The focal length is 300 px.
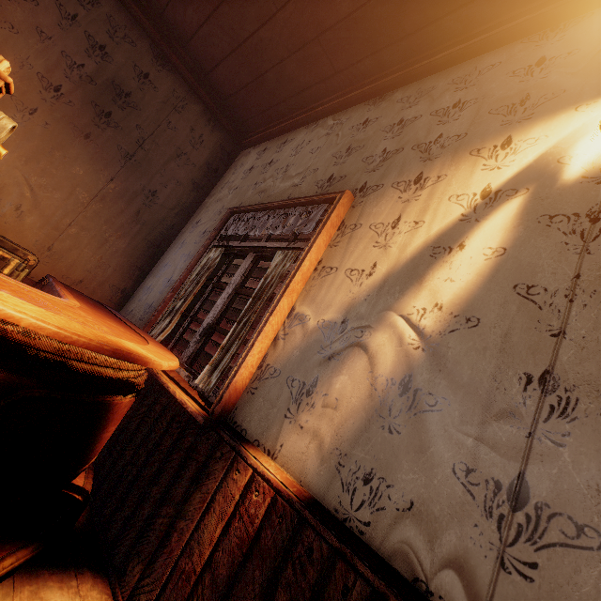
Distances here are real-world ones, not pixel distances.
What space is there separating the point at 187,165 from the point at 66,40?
4.90ft

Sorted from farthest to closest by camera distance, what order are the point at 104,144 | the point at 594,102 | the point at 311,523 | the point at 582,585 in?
the point at 104,144, the point at 594,102, the point at 311,523, the point at 582,585

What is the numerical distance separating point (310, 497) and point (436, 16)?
3146 mm

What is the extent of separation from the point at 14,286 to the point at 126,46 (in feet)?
11.4

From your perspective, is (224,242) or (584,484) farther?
(224,242)

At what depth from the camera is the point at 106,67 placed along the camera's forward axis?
3188mm

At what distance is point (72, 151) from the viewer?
3.10 meters

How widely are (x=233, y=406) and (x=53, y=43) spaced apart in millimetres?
3865

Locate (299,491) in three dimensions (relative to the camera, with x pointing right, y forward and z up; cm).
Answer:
(-1, 115, -73)

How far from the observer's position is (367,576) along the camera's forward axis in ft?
2.87

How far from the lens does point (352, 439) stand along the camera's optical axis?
1155 mm

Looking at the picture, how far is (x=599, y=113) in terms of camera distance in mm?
1305

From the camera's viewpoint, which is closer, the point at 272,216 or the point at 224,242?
the point at 272,216

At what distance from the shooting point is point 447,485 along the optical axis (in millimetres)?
913

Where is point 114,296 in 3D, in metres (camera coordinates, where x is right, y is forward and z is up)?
(-2.20, 3.55, 0.05)

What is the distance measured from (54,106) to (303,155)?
2.50m

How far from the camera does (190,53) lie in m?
3.56

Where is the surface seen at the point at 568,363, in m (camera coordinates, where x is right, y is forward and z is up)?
(0.81, 0.90, -0.19)

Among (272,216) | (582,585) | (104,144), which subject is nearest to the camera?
(582,585)

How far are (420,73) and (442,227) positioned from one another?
5.64 feet

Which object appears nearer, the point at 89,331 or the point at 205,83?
the point at 89,331

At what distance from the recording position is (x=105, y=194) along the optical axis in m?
3.35

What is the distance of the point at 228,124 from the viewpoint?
407cm
